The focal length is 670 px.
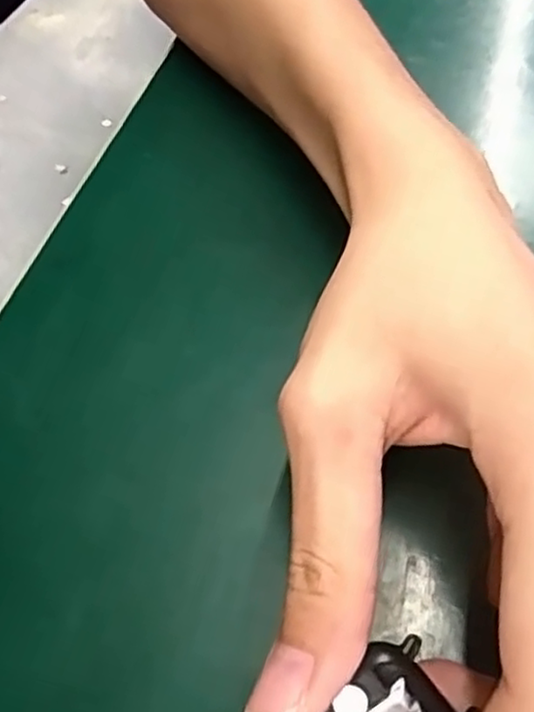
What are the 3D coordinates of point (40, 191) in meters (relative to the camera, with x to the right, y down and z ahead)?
(-0.428, -0.330, 1.328)

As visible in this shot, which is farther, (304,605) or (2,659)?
(2,659)

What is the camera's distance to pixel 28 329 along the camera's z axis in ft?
0.778

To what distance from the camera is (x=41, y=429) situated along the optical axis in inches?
8.58

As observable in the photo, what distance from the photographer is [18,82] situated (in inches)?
57.04

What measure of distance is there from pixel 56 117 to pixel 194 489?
4.540ft

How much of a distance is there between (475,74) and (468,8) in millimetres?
46

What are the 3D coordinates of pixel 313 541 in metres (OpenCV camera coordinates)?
(0.011, 0.038, 0.151)

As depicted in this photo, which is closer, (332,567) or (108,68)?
(332,567)

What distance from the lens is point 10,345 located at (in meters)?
0.234

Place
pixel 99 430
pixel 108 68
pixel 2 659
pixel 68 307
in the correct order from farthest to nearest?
pixel 108 68 → pixel 68 307 → pixel 99 430 → pixel 2 659

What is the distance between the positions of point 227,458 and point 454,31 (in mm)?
224

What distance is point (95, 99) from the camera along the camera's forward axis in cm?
141.8

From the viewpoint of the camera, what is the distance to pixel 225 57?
0.851 ft

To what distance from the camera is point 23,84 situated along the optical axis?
1.448 m

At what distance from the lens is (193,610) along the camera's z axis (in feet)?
0.631

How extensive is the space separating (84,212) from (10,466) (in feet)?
0.331

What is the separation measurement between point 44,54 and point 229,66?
1466 mm

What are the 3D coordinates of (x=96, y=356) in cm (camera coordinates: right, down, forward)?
(-5.4, -0.2, 23.1)

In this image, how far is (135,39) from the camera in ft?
4.959

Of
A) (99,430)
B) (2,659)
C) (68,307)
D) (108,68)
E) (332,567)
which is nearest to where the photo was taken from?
(332,567)

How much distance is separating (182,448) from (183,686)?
0.201 ft

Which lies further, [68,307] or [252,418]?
[68,307]
